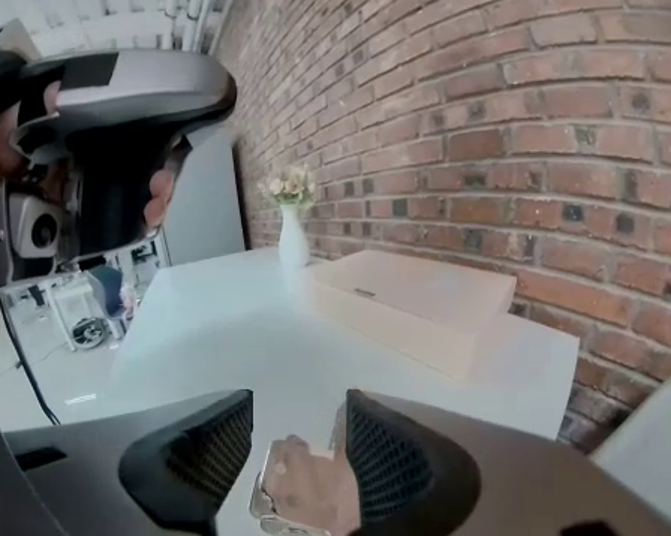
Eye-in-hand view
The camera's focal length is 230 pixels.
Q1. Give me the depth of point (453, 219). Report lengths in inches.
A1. 18.2 in

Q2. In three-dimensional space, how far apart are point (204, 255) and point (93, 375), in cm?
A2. 141.5 cm

